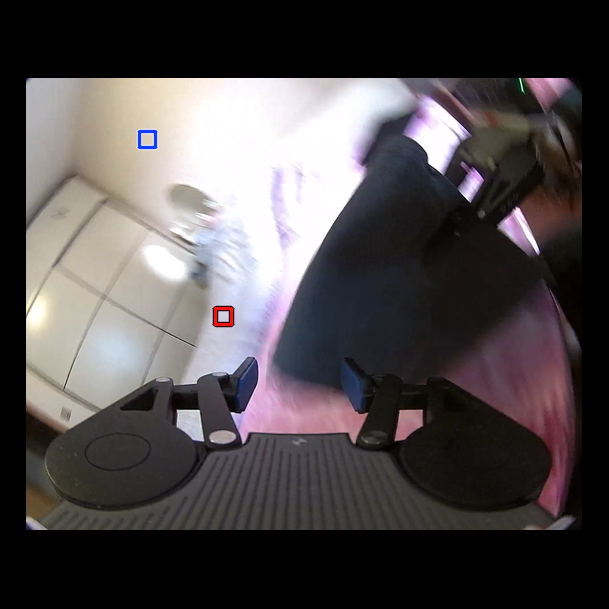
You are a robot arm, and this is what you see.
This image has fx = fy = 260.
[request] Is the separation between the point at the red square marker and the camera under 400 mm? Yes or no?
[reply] No
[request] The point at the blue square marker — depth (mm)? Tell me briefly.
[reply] Roughly 1241 mm from the viewpoint.
